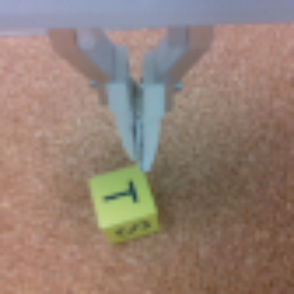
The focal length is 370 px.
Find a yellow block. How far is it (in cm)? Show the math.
Position in the image: (127, 208)
Edge pixels: (96, 211), (153, 197)
Size in pixels = sqrt((153 - 96)^2 + (211 - 197)^2) = 59 px
Physical size ≈ 3.5 cm
Distance = focal length * physical size / size in pixels = 370 * 3.5 / 59 = 21.9 cm
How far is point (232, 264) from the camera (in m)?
0.23
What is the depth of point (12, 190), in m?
0.26
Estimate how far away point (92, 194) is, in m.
0.22
